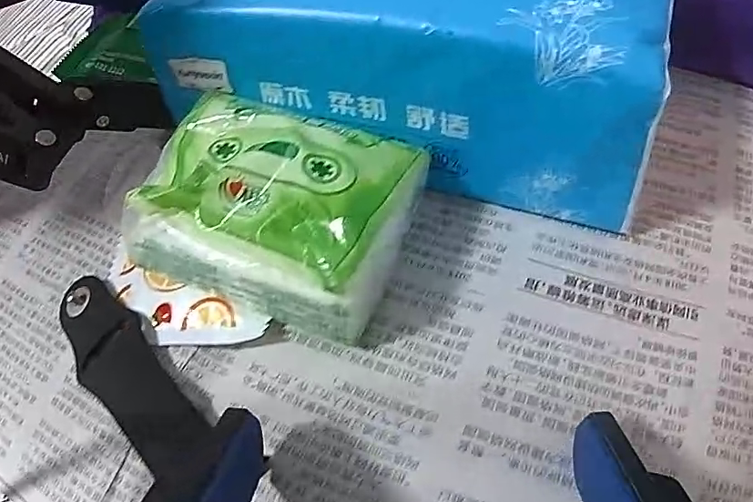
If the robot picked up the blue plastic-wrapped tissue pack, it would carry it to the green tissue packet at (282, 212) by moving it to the left in the frame.
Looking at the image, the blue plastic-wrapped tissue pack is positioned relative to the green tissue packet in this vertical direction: up.
